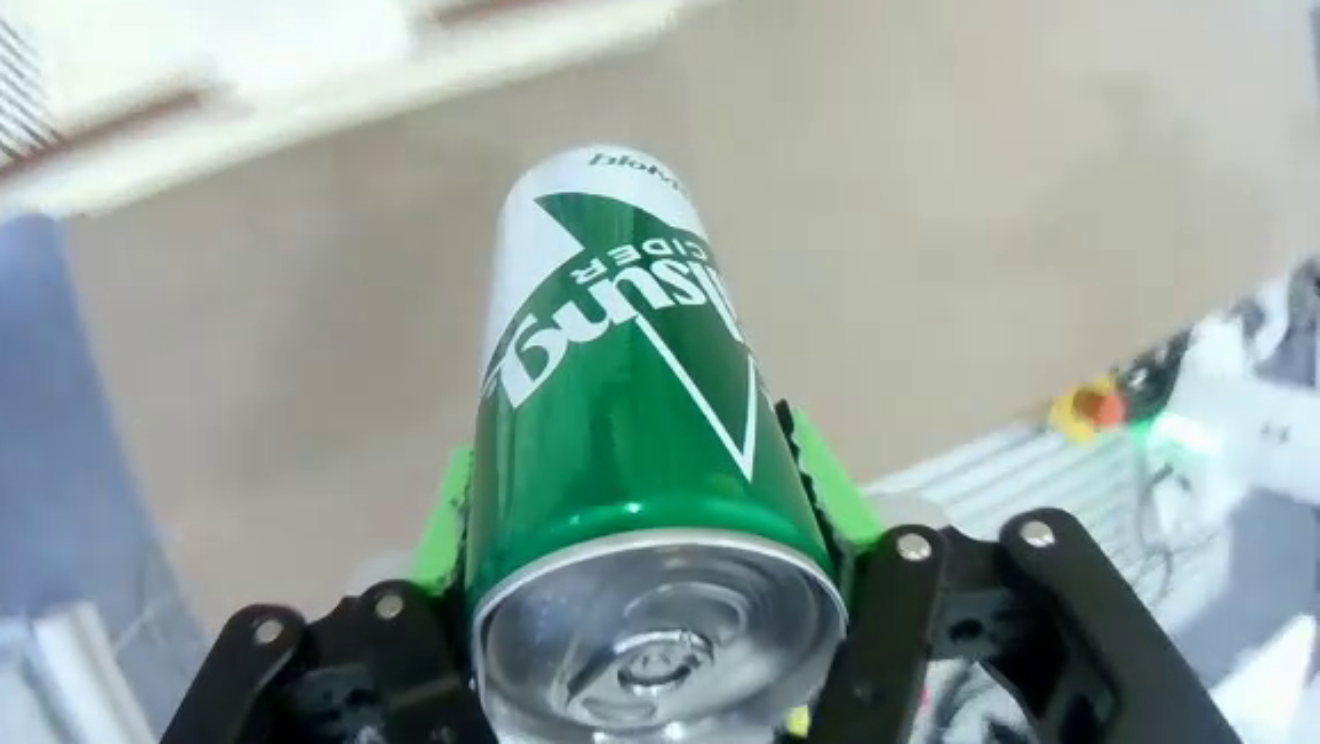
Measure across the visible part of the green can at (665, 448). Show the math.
Real size ≈ 4.6 cm
Endpoints: (473, 469), (783, 436)
Size in pixels = √((783 - 473)² + (469 - 436)²) = 312 px
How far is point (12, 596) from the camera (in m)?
1.15
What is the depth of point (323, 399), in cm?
49.2
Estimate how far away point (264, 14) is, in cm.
45.5
